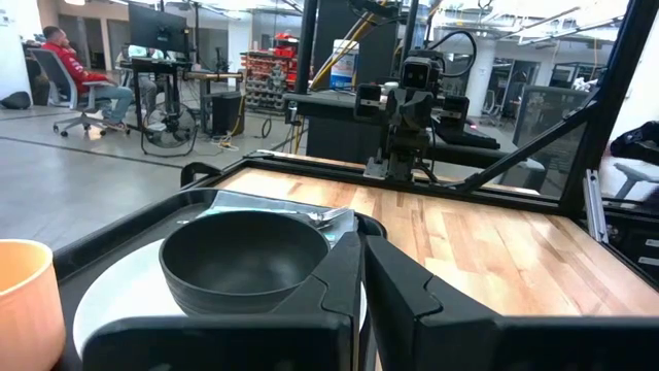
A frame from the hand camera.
distance from camera to pixel [113, 55] - 4.995 metres
pixel [263, 216] distance from lens - 0.376 metres
range to pixel [203, 235] - 0.343 metres
larger camera distance pixel [453, 152] or pixel [598, 87] - pixel [453, 152]
measured depth of pixel [625, 36] - 0.614 metres
measured depth of pixel [396, 152] - 0.748 metres
